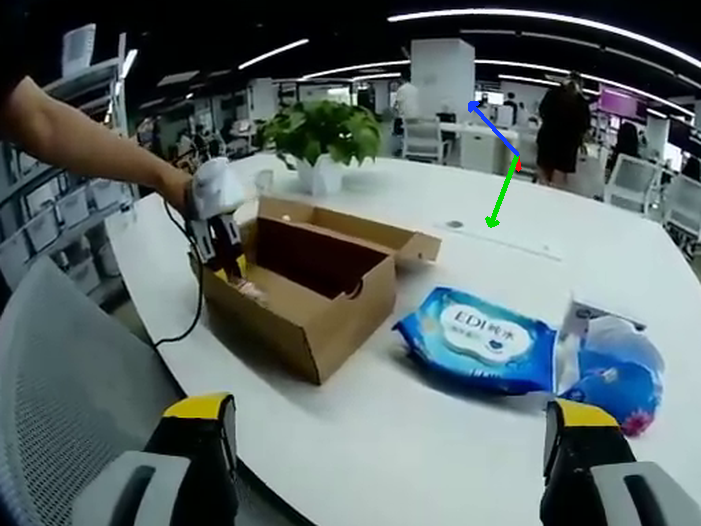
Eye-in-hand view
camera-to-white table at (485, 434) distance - 0.22 meters
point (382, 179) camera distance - 0.99 meters
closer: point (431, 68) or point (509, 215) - Point (509, 215)
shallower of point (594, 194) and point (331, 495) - Point (331, 495)
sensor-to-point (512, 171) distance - 2.81 meters
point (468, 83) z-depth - 4.40 meters
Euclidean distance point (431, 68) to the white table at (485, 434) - 6.03 meters
